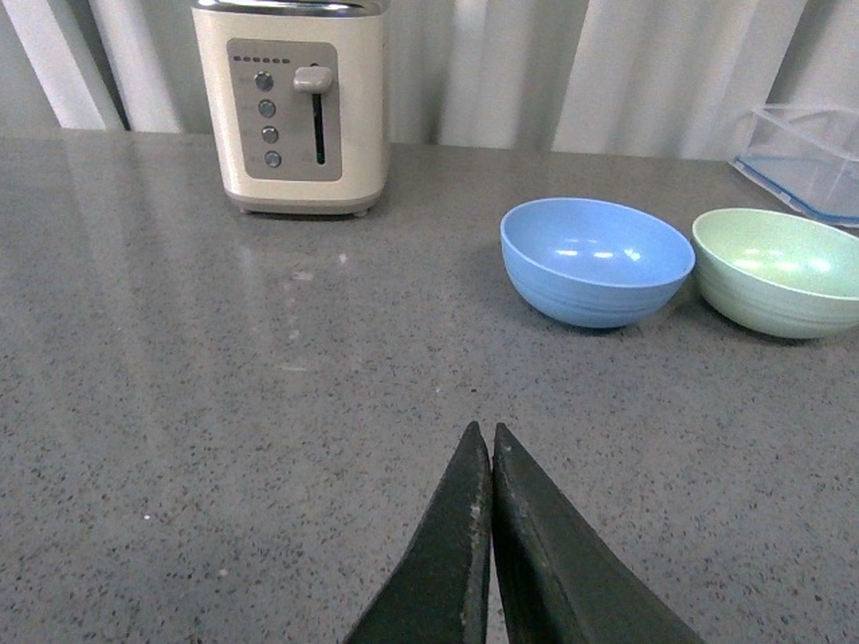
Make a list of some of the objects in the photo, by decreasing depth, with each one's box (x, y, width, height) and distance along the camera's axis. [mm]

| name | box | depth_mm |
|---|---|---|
| clear plastic container | [734, 105, 125, 122] | 589 |
| blue bowl | [501, 199, 194, 130] | 420 |
| light green bowl | [693, 208, 166, 130] | 418 |
| cream toaster | [192, 0, 197, 215] | 412 |

